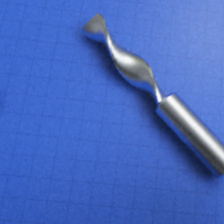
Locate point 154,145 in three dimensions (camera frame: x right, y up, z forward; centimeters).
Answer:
(1.8, -1.4, 14.2)

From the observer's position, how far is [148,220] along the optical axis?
0.136m

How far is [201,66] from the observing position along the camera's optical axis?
149 millimetres

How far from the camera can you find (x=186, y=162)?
0.459 ft

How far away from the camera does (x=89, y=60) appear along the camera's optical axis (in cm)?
15.3

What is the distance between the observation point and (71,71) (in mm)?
152

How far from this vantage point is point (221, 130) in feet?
0.465

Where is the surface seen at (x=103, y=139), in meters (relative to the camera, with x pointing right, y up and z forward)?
(-0.003, -0.011, 0.144)

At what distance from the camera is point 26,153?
0.476ft

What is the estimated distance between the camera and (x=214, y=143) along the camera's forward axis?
12.9cm

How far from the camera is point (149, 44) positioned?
15.3 centimetres
